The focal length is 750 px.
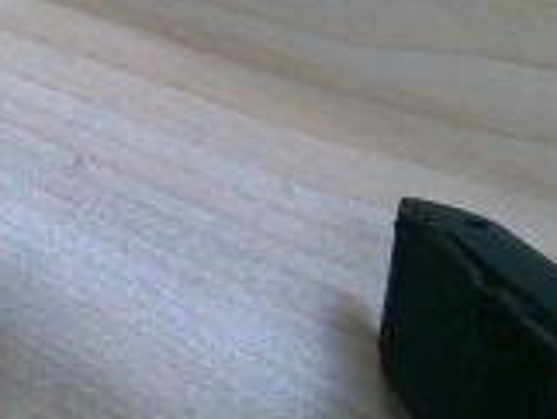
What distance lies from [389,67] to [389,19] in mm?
12

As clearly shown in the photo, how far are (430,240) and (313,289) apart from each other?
30 millimetres

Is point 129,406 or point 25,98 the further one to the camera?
point 25,98

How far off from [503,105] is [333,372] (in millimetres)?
59

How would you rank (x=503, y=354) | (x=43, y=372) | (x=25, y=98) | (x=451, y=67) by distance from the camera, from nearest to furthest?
(x=503, y=354), (x=43, y=372), (x=25, y=98), (x=451, y=67)

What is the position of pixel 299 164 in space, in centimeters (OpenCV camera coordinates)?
(0.3, -0.7, 12.5)

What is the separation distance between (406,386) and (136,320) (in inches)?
1.45

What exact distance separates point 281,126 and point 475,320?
58mm

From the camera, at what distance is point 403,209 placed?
95mm

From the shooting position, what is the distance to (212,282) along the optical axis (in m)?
0.111

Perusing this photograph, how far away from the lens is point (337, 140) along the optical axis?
129mm

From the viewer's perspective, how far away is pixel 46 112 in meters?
0.121

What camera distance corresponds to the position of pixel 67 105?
4.81 inches

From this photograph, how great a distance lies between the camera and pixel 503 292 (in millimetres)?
77

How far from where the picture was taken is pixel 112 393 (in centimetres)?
10.0

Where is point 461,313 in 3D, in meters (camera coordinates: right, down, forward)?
(0.018, 0.011, 0.082)

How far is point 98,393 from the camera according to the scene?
99 mm

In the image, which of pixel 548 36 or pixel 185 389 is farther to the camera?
pixel 548 36

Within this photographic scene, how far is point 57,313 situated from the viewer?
0.340ft

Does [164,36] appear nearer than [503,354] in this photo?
No

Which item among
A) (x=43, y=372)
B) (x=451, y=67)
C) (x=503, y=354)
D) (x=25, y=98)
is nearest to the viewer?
(x=503, y=354)

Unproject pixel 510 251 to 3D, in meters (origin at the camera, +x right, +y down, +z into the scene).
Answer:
(0.023, 0.004, 0.083)
